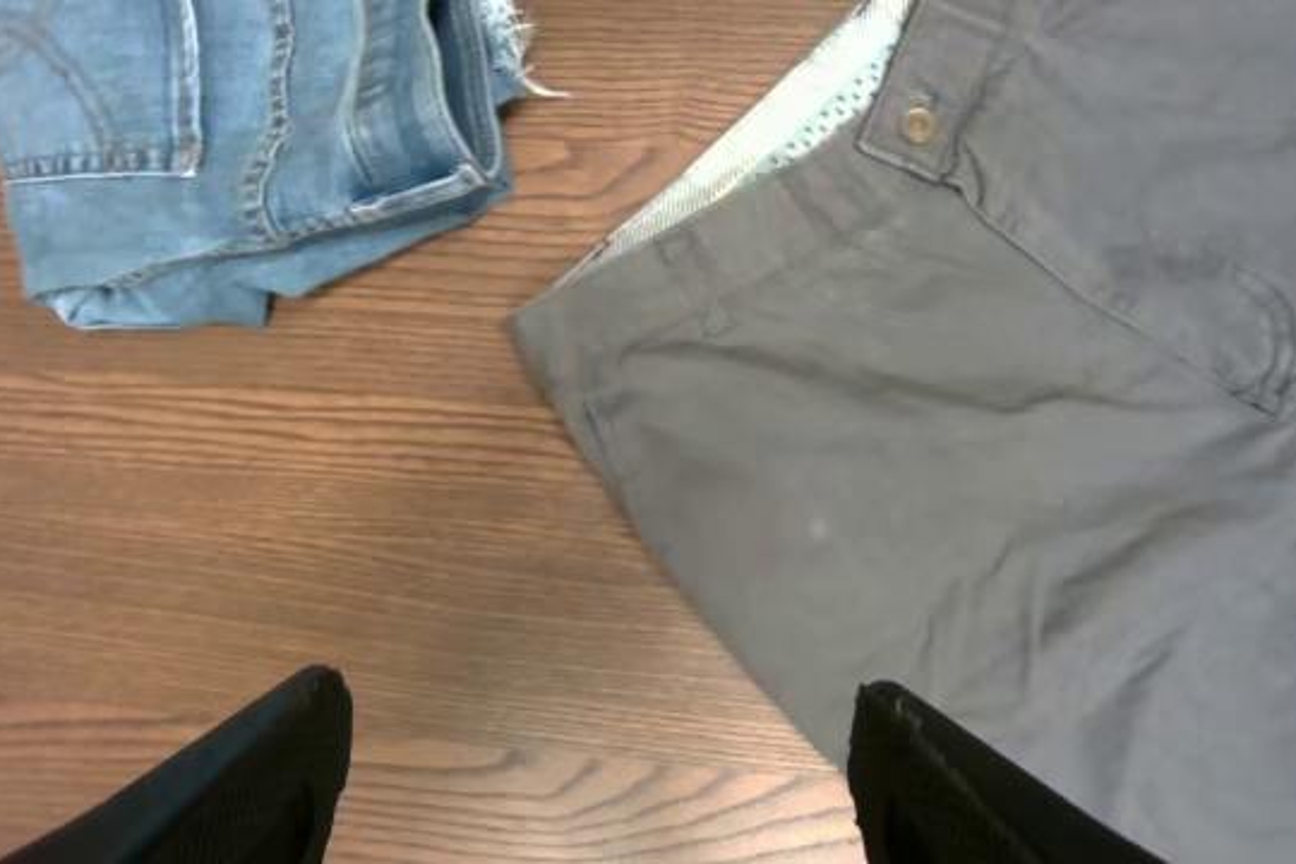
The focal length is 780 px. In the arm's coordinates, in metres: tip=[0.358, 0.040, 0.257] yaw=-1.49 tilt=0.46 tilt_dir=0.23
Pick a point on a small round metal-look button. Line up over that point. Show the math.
Small round metal-look button: at (925, 121)
Where the gripper would land: (645, 503)
Offset right in the picture ≈ 0.123 m
Offset up in the picture ≈ 0.173 m
Picture right, in the arm's axes = (cos(yaw), sin(yaw)) = (cos(-1.49), sin(-1.49)) = (0.081, -0.997)
Picture up, in the arm's axes = (-sin(yaw), cos(yaw)) = (0.997, 0.081)
Move = offset right × picture right + offset up × picture up = 0.123 × (0.081, -0.997) + 0.173 × (0.997, 0.081) = (0.182, -0.109) m
Goal = tip + move = (0.358, 0.040) + (0.182, -0.109) = (0.540, -0.069) m
Length of the move = √(0.182² + (-0.109)²) = 0.212 m
Lined up to begin with (within 0.02 m)? 0.212 ≥ 0.02, so no
